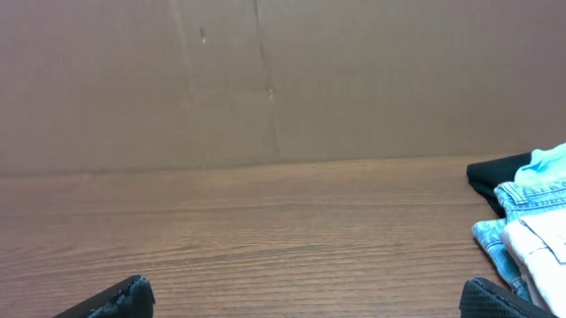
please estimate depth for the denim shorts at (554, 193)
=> 364 mm.
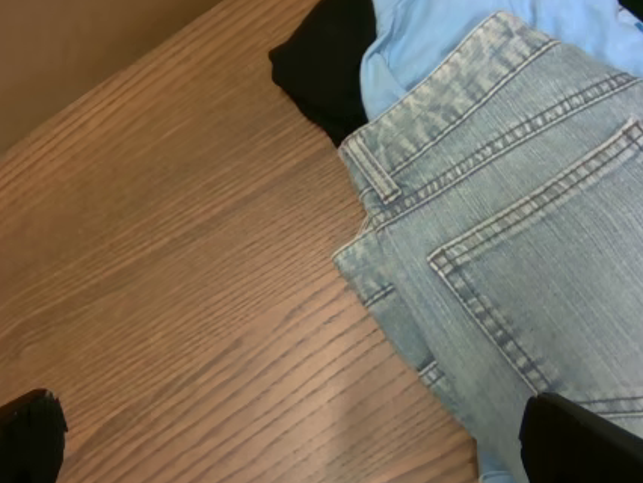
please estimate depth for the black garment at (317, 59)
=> 341 mm.
